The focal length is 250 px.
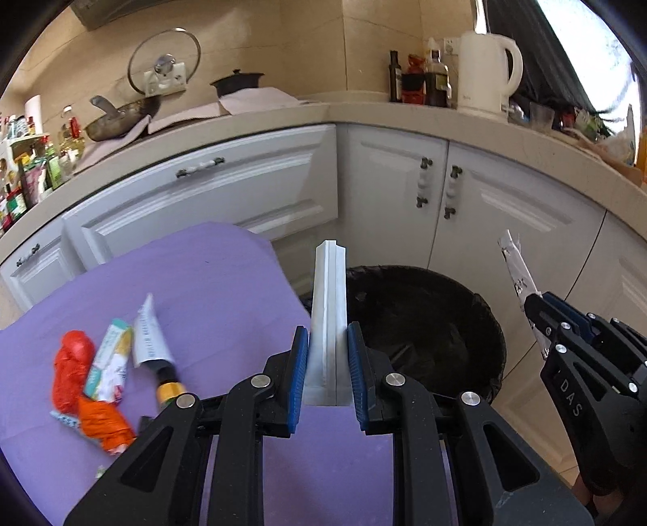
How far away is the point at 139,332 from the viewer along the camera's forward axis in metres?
0.167

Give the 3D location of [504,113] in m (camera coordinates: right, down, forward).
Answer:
(0.445, -0.396, 0.406)

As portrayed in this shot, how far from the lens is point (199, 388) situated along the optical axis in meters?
0.158

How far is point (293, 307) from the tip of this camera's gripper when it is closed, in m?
0.097

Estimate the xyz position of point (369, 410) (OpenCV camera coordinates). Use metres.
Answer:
(0.013, 0.043, 0.068)

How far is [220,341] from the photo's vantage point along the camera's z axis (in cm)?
19.5

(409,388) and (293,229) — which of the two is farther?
(293,229)

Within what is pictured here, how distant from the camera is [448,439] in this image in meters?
0.060

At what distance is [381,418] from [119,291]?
35.6 cm

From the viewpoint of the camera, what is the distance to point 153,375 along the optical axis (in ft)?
0.538

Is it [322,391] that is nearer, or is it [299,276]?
[322,391]

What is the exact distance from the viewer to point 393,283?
388 mm

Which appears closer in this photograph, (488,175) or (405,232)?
(488,175)

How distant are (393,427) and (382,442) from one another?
0.083 meters

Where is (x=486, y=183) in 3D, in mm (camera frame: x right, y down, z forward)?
(302, -167, 377)

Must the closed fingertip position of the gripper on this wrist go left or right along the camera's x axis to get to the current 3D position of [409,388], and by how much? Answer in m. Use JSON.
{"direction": "right", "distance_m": 0.027}

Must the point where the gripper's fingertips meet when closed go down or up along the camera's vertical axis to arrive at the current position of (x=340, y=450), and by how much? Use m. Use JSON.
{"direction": "down", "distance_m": 0.074}

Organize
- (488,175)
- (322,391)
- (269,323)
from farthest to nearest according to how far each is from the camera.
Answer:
(488,175) > (269,323) > (322,391)

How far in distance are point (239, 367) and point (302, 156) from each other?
0.593 meters

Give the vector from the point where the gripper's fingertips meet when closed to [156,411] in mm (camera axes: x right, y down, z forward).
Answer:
(-135, 76, 7)

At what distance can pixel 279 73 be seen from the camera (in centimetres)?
91.0

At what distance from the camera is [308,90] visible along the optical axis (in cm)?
84.2

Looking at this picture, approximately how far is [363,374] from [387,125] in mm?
569

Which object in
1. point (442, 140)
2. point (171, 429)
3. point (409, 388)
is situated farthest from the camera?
point (442, 140)

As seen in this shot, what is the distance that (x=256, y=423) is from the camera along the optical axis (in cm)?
6.3

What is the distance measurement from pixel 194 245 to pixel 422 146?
19.00 inches

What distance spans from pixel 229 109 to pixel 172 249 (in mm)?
425
